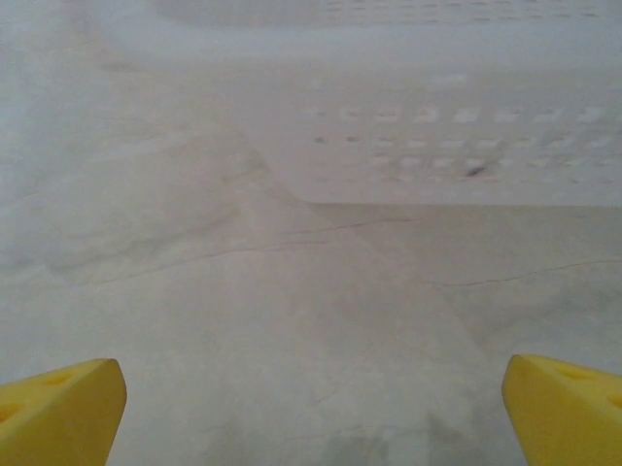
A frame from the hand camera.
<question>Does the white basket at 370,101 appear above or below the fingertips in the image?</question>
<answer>Above.</answer>
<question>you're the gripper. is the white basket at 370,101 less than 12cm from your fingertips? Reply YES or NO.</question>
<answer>YES.</answer>
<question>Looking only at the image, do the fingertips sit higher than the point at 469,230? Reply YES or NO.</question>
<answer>NO.</answer>
